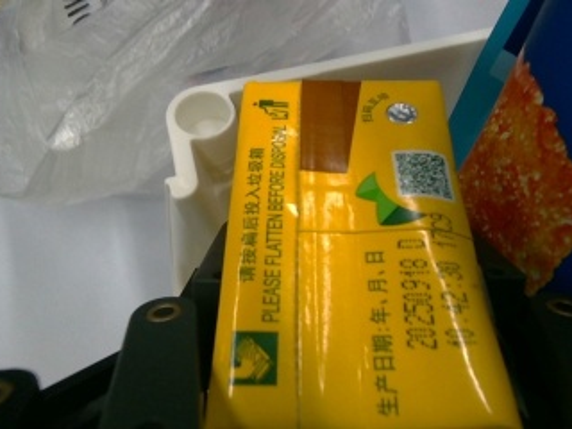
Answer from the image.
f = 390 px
closest to lens, the spot at <526, 109> or the spot at <345, 25> = The spot at <526, 109>.
the yellow drink carton at pixel <351, 269> distance from the spot at <68, 235> = 0.159 meters.
the spot at <328, 33> distance from viewpoint = 0.179 meters.
the yellow drink carton at pixel <351, 269>-the spot at <68, 235> closer to camera = The yellow drink carton at pixel <351, 269>.
